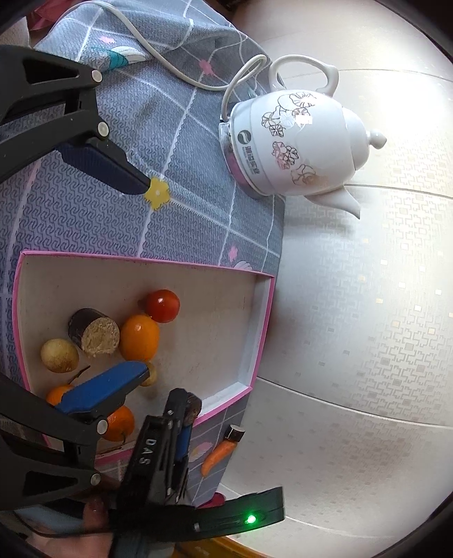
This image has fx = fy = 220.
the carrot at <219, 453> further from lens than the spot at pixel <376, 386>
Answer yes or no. yes
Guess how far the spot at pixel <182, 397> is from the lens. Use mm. 179 millimetres
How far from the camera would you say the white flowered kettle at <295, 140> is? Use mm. 174 millimetres
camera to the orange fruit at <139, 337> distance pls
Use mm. 147 millimetres
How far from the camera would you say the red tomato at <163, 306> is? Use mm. 168 millimetres
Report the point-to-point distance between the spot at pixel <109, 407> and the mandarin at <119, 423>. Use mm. 96 millimetres
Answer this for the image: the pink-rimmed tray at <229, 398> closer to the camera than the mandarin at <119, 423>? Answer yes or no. no
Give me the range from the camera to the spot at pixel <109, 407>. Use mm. 69 millimetres
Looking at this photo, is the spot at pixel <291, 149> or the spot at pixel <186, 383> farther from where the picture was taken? the spot at pixel <186, 383>
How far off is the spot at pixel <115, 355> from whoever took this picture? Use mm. 161 millimetres
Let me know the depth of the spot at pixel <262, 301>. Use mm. 307 millimetres
